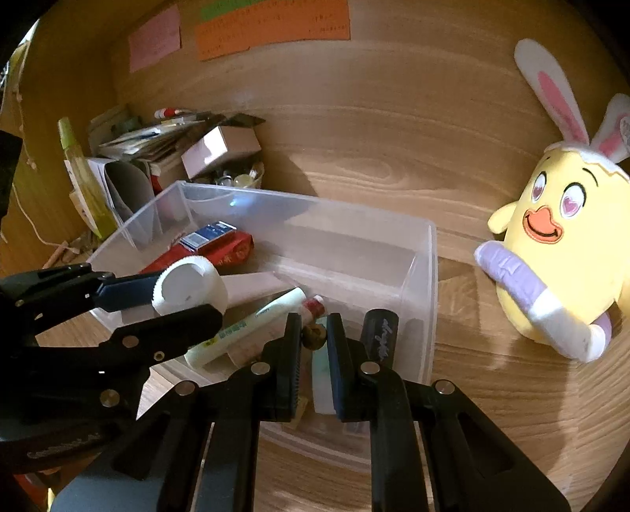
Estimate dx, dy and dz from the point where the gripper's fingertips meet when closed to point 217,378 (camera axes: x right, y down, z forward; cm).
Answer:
(-7.1, 5.1, 2.8)

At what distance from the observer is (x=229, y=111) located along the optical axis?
0.875 feet

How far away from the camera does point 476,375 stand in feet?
0.47

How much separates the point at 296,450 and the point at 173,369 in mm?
115

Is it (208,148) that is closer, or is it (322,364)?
(322,364)

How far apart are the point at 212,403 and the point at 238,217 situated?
0.19 meters

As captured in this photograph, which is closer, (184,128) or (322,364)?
(322,364)

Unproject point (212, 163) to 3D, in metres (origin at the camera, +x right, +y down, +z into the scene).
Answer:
(-0.111, -0.110, 0.243)

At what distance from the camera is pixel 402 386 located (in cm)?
6.8

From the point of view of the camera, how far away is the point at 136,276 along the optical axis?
11.1 centimetres

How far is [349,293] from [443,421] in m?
0.16

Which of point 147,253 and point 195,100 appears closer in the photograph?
point 147,253

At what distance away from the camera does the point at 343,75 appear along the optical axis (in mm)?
196

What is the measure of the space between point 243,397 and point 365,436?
0.11 meters

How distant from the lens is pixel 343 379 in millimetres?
75

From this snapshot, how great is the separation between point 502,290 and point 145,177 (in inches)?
15.70

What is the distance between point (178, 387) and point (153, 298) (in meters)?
0.06

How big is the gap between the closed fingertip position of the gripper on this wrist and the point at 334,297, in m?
0.08

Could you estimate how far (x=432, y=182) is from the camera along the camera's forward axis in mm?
239

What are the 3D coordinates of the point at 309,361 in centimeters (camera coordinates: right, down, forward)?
(-0.1, 7.2, 16.4)

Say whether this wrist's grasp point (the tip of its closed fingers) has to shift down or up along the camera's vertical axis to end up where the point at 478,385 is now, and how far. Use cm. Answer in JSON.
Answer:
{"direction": "down", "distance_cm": 6.1}

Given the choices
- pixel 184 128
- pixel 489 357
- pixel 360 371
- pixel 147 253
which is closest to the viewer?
pixel 360 371

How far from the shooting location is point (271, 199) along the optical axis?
199 millimetres

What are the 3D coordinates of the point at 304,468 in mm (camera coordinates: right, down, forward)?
(-4, 132, 113)

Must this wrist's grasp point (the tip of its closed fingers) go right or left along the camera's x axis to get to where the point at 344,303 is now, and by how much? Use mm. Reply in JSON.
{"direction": "right", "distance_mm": 28}

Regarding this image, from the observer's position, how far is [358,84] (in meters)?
0.20

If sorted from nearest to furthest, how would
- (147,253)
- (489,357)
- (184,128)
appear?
(489,357), (147,253), (184,128)
